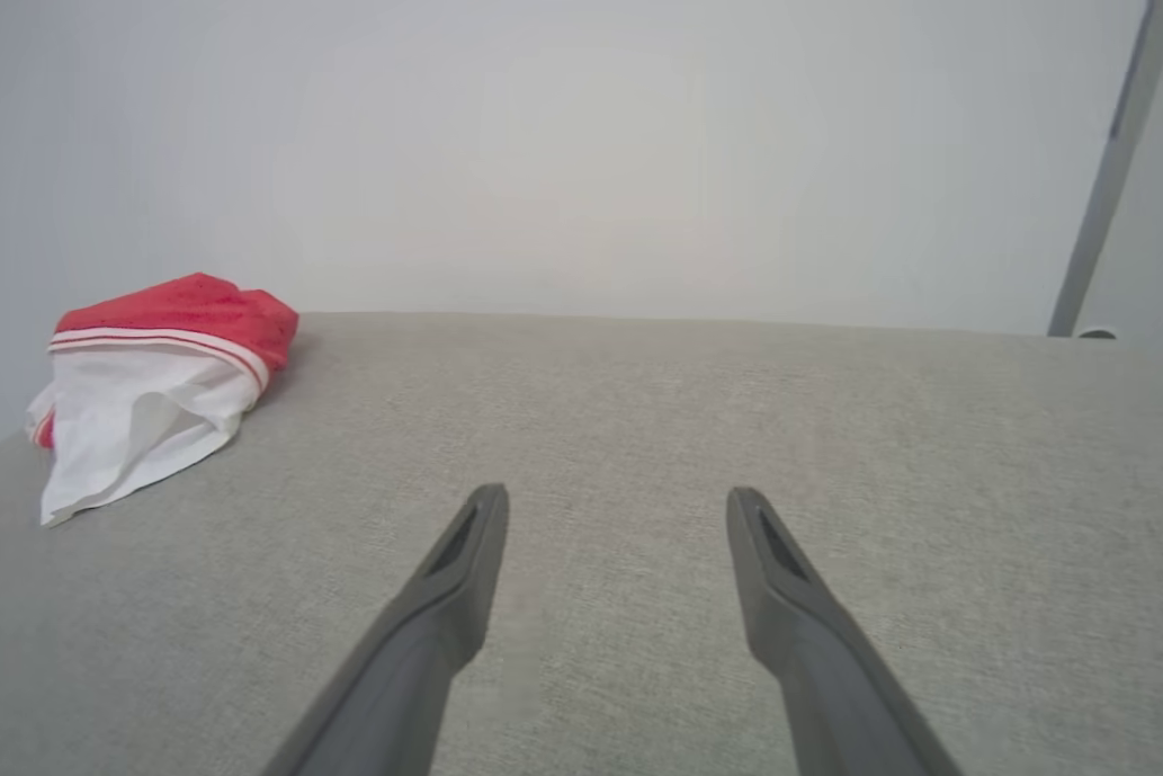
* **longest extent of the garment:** 207 mm
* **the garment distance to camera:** 360 mm
